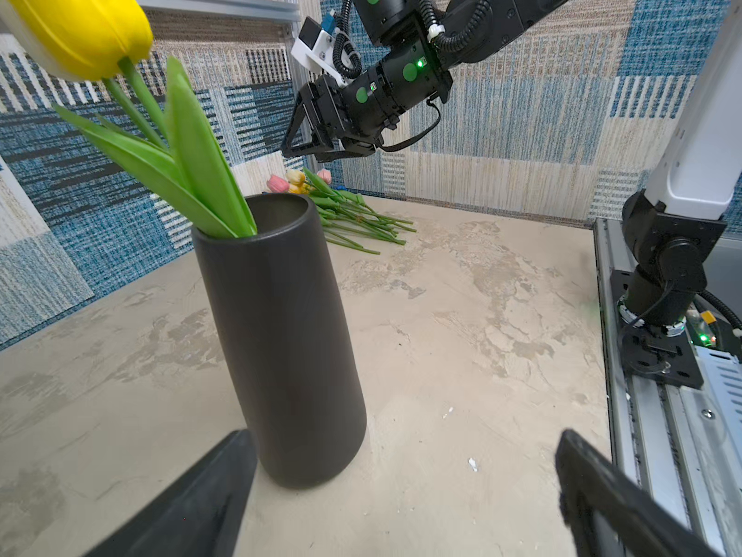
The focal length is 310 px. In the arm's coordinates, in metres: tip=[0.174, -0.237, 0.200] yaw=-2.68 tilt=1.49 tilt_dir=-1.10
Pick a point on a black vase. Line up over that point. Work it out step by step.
Black vase: pixel (283, 338)
Spot straight below the gripper: below the picture
Offset right in the picture ~ -0.074 m
Offset up in the picture ~ 0.090 m
Picture right, in the arm's axes = (cos(yaw), sin(yaw)) = (cos(-2.68), sin(-2.68)) = (-0.895, -0.445)
Picture up, in the arm's axes = (-sin(yaw), cos(yaw)) = (0.445, -0.895)
Move = offset right * picture right + offset up * picture up = -0.074 * (-0.895, -0.445) + 0.090 * (0.445, -0.895) = (0.106, -0.048) m
Target = tip + move = (0.174, -0.237) + (0.106, -0.048) = (0.280, -0.285) m
Length of the move = sqrt(0.106**2 + (-0.048)**2) = 0.116 m
Already lined up (within 0.02 m)? 0.116 >= 0.02, so no
